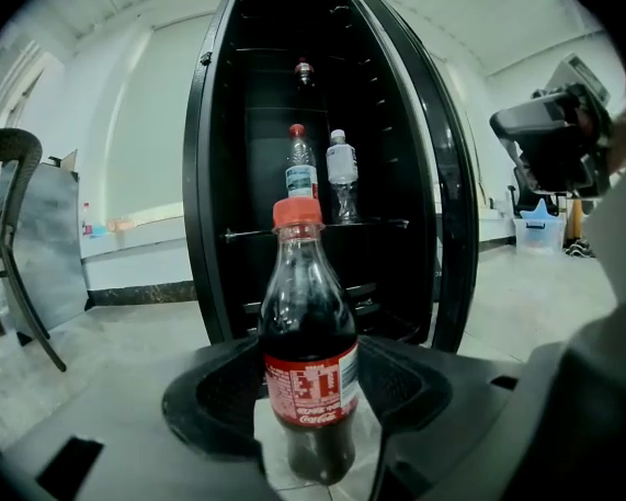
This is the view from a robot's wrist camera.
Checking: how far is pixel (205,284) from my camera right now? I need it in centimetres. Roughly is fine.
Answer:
Seen from the camera, pixel (205,284) lies at a depth of 17 cm.
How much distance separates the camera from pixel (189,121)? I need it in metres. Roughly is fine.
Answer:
Along the camera's viewing axis, pixel (189,121) is 0.14 m out.
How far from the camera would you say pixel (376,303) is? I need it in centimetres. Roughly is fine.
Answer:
Along the camera's viewing axis, pixel (376,303) is 30 cm out.
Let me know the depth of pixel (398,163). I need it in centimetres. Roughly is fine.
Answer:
Pixel (398,163) lies at roughly 28 cm from the camera.
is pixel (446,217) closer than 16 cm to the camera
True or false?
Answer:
False
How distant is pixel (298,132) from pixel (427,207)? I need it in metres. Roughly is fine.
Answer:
The distance separating pixel (427,207) and pixel (298,132) is roughly 0.30 m.
